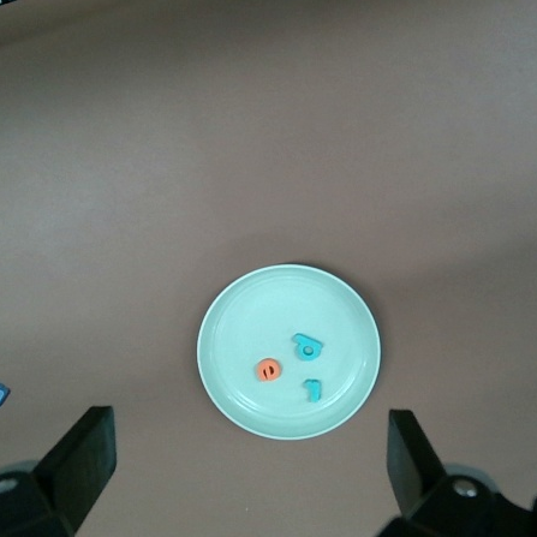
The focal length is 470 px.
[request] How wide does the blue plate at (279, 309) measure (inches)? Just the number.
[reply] 7.8
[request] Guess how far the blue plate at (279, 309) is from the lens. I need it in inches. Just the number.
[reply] 20.4
